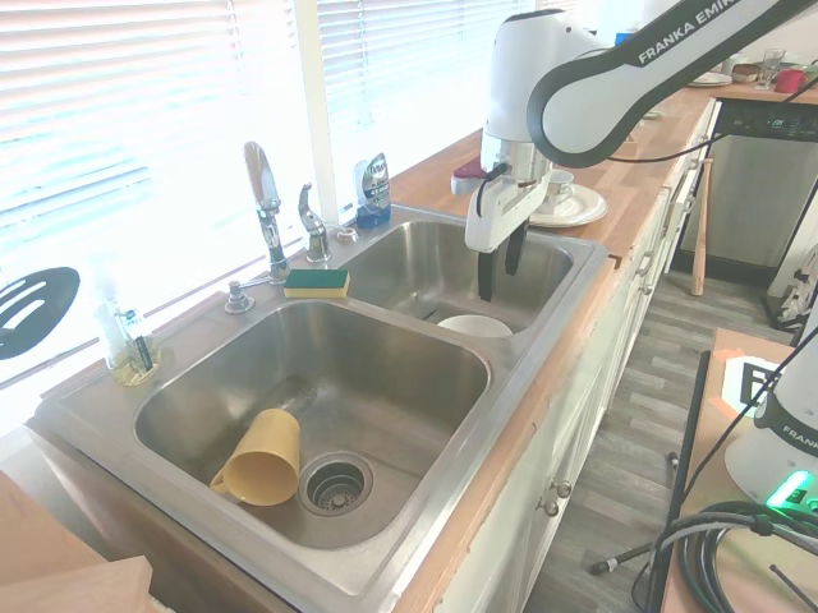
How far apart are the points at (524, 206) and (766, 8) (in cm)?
32.9
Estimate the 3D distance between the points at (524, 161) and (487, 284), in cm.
17.5
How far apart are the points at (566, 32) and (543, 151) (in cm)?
14.0
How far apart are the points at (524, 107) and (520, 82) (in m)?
0.028
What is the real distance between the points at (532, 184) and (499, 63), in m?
0.152
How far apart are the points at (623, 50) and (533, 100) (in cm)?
9.0
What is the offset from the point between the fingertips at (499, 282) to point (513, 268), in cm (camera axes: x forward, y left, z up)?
2.3, -2.6, 2.3
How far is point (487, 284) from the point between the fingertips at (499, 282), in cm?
5.6
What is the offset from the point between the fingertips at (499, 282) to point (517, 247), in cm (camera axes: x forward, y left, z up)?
0.2, -2.7, 5.4
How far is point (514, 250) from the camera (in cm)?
76.1
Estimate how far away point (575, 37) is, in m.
0.544
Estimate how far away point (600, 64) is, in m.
0.458
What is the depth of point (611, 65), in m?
0.454
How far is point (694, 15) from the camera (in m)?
0.418
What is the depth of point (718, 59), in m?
0.427
